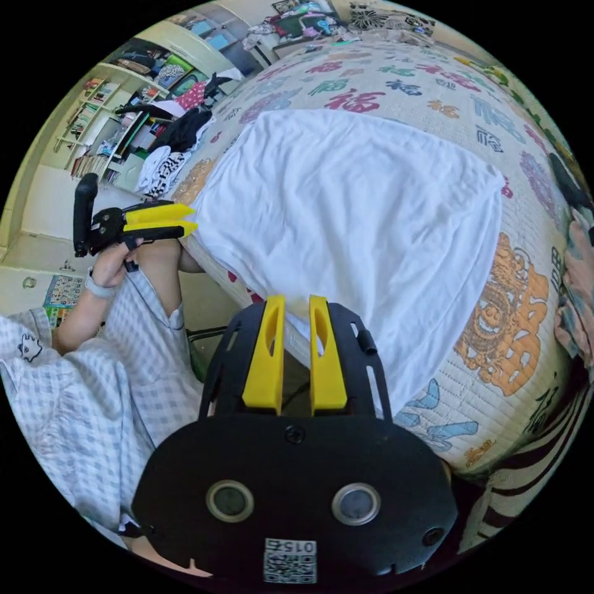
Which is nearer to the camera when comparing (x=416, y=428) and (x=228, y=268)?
(x=416, y=428)

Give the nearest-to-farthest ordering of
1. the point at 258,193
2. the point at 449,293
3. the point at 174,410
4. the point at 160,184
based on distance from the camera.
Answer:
1. the point at 449,293
2. the point at 174,410
3. the point at 258,193
4. the point at 160,184

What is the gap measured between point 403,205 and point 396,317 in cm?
13.1

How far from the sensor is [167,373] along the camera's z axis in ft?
0.736

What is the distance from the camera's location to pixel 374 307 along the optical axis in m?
0.174

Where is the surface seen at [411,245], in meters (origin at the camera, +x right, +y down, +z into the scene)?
(0.122, -0.060, 0.160)

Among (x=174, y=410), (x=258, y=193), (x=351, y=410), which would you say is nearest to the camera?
(x=351, y=410)

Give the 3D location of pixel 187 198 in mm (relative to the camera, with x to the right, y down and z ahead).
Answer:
(-299, -277, 362)

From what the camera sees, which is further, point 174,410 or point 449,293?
point 174,410

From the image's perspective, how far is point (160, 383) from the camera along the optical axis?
20.3 centimetres

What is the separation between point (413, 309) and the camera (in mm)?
157

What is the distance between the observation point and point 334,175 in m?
0.202

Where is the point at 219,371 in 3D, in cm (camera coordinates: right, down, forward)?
(-3.5, 3.1, 6.8)

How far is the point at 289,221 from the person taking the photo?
0.738 ft

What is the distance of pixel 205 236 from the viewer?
30.5 cm

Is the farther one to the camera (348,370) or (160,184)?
(160,184)

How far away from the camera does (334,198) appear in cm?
20.1

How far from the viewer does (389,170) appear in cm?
17.1

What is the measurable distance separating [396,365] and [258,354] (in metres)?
0.153

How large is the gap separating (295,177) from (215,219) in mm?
175

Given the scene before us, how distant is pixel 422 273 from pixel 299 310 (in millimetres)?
146

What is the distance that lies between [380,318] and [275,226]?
0.604 ft
